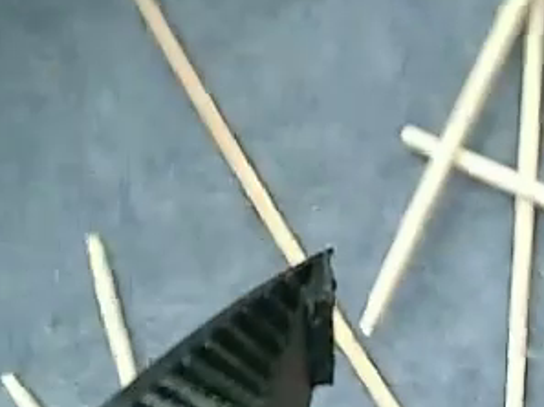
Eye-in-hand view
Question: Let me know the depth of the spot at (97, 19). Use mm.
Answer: 284 millimetres.

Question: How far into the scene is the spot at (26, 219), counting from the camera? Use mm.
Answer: 297 millimetres.

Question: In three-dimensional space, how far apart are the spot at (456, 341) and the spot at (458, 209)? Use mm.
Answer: 43 millimetres.

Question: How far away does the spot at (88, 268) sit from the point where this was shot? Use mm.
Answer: 293 millimetres.

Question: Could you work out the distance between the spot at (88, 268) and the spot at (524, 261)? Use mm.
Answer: 146 millimetres.

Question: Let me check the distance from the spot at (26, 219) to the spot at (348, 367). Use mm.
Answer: 121 millimetres.

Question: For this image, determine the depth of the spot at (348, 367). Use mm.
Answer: 274 millimetres.

